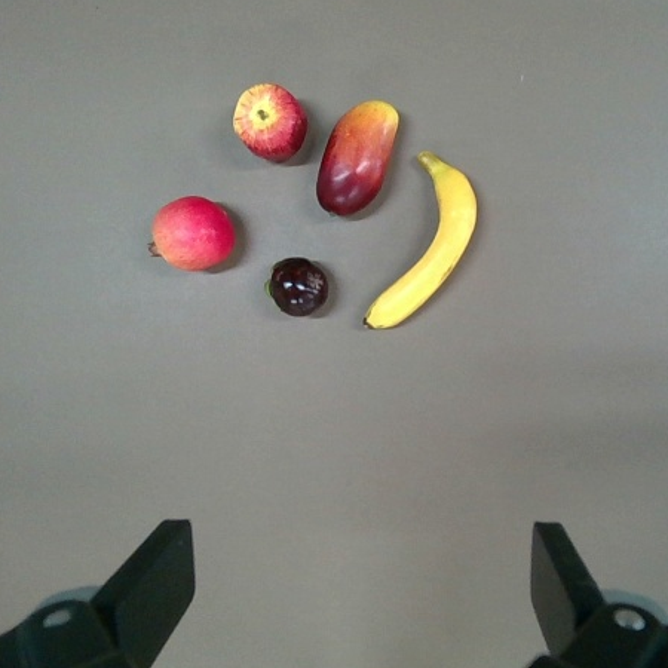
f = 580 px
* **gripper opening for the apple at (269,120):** 7.2 centimeters.
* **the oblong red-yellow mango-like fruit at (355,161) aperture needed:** 6.3 centimeters.
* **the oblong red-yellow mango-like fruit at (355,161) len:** 11.5 centimeters.
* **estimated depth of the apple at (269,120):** 55.4 centimeters.
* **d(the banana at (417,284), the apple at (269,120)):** 21.4 centimeters.
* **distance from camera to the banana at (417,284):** 58.1 centimeters.
